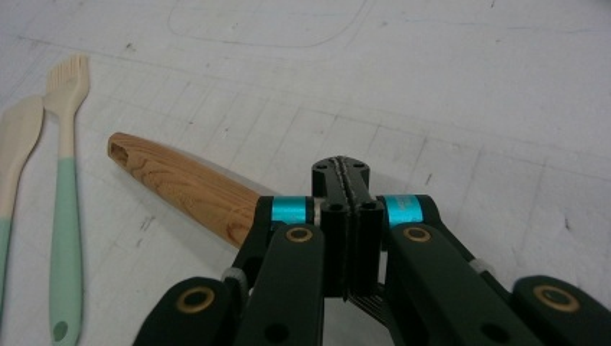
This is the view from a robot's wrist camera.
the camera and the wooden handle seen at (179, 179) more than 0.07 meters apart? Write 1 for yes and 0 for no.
1
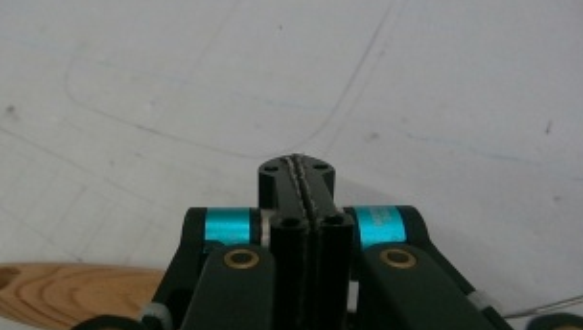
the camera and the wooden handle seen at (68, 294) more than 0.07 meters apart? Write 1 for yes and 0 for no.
1
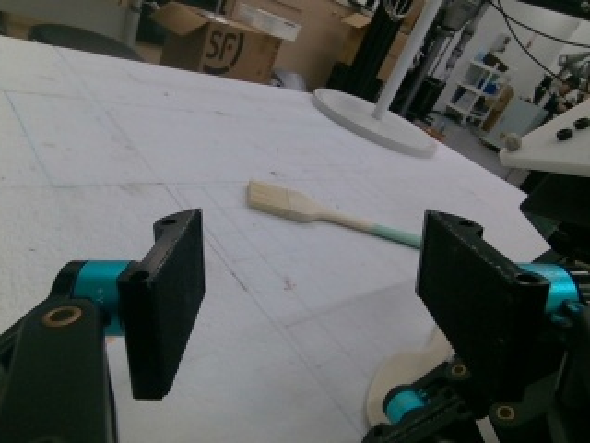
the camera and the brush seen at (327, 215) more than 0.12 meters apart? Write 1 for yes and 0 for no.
1
